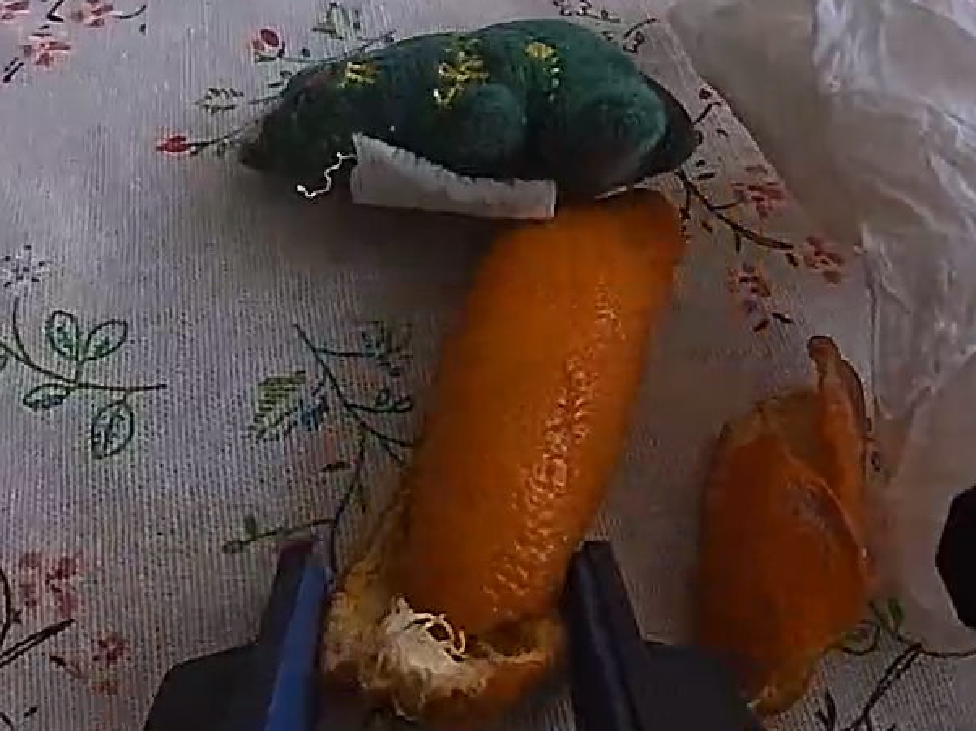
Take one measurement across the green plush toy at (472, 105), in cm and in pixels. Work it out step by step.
Physical size: about 6.7 cm
Opposite edges: (280, 97), (688, 114)
Apparent size = sqrt((688 - 280)^2 + (114 - 97)^2) = 408 px
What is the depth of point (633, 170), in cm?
14.8
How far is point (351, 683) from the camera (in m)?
0.113
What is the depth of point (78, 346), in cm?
14.9
